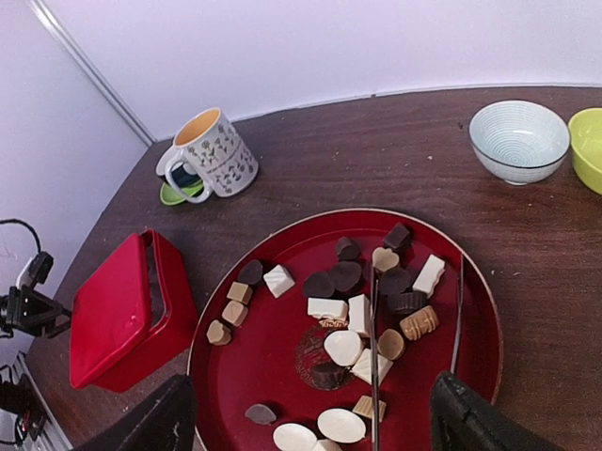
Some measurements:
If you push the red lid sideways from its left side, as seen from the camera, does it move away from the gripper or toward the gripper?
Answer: toward the gripper
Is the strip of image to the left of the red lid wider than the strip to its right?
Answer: no
